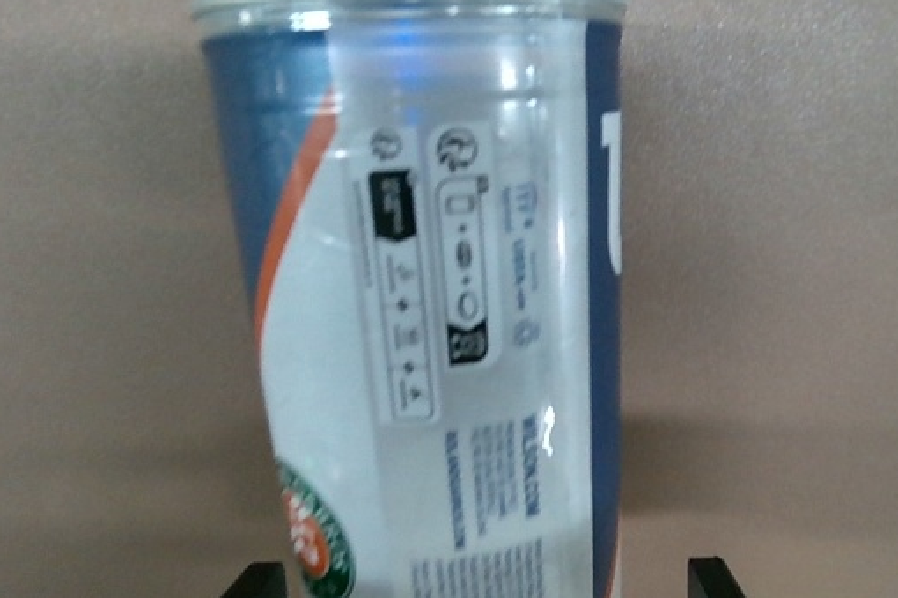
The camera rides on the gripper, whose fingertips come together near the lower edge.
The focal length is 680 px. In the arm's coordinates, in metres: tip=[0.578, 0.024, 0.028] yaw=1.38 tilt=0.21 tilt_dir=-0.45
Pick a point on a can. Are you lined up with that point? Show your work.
Can: at (418, 120)
Spot straight below the gripper: (489, 572)
Offset right in the image: about -0.002 m
Offset up in the image: about 0.106 m
Image right, in the arm's axes = (cos(yaw), sin(yaw)) = (cos(1.38), sin(1.38)) = (0.190, 0.982)
Image up, in the arm's axes = (-sin(yaw), cos(yaw)) = (-0.982, 0.190)
Move = offset right * image right + offset up * image up = -0.002 * (0.190, 0.982) + 0.106 * (-0.982, 0.190) = (-0.104, 0.018) m
New position = tip + move = (0.578, 0.024) + (-0.104, 0.018) = (0.474, 0.042) m
Length of the move = sqrt((-0.104)^2 + 0.018^2) = 0.106 m
Lined up (within 0.02 m)? 0.106 >= 0.02, so no
